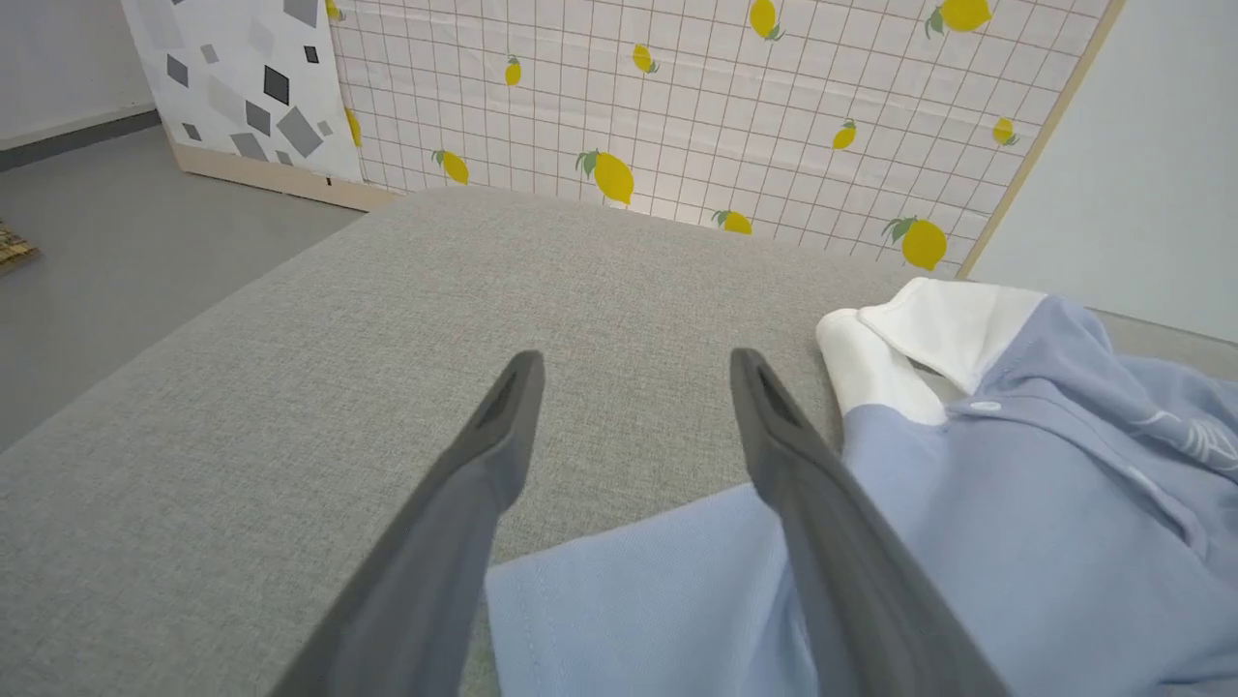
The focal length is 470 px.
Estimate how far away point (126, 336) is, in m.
0.73
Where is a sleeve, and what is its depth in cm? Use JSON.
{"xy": [628, 580], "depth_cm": 16.5}
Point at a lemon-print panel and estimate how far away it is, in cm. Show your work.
Position in the image: (724, 97)
Opposite edges: (364, 136), (1036, 136)
Apparent span = 1036 - 364 = 672 px
Physical span: about 122.4 cm
Depth = focal length * physical span / apparent span = 470 * 122.4 / 672 = 85.6 cm
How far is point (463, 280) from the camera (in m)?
0.30
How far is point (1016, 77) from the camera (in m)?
0.68
